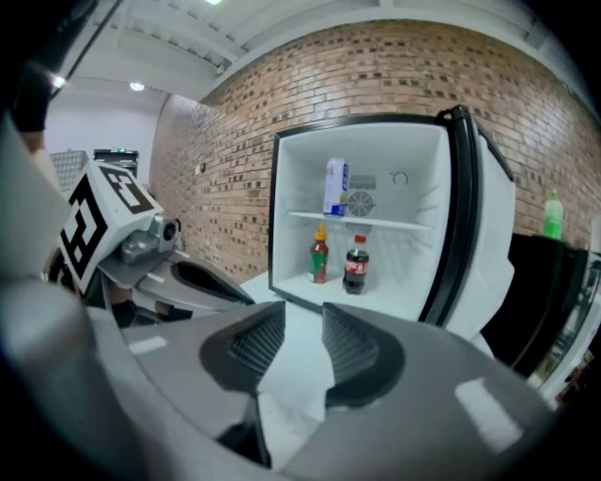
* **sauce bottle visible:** yes
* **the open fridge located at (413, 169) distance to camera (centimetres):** 34.3
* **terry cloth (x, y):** not in this picture
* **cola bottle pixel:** (356, 265)
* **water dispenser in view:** no
